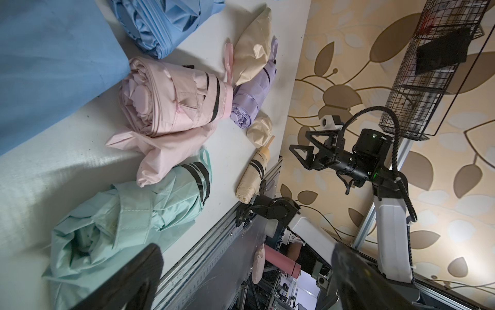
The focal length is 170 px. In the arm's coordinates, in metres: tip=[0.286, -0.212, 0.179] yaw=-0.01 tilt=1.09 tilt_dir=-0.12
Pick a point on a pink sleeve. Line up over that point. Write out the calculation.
Pink sleeve: pixel (165, 150)
Where the gripper would land: (90, 166)
Offset right in the picture: about 0.038 m
Offset up in the picture: about 0.013 m
Picture right, in the arm's axes = (cos(yaw), sin(yaw)) = (cos(-0.01), sin(-0.01)) = (1.000, -0.010)
Picture up, in the arm's axes = (-sin(yaw), cos(yaw)) = (0.010, 1.000)
Move = offset right * picture right + offset up * picture up = 0.038 * (1.000, -0.010) + 0.013 * (0.010, 1.000) = (0.038, 0.013) m
Goal = tip + move = (0.286, -0.212) + (0.038, 0.013) = (0.324, -0.199) m
Length of the move = sqrt(0.038^2 + 0.013^2) = 0.040 m
Already lined up (within 0.02 m)? 0.040 >= 0.02, so no
